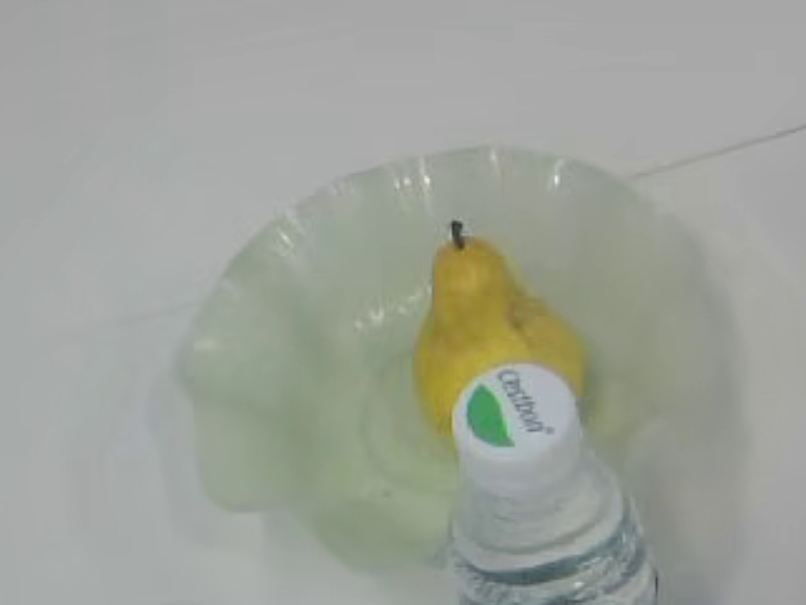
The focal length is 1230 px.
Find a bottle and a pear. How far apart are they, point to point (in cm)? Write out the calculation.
Bottle: at (551, 553), depth ≈ 32.9 cm
Pear: at (490, 322), depth ≈ 47.3 cm
Offset in the image plane ≈ 7.0 cm
Depth offset = 47.3 - 32.9 = 14.4 cm
Total distance = sqrt(offset in the image plane^2 + depth offset^2) = sqrt(7.0^2 + 14.4^2) = 16.0 cm
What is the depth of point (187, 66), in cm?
72.9
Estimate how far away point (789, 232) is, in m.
0.578
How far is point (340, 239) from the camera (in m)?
0.553
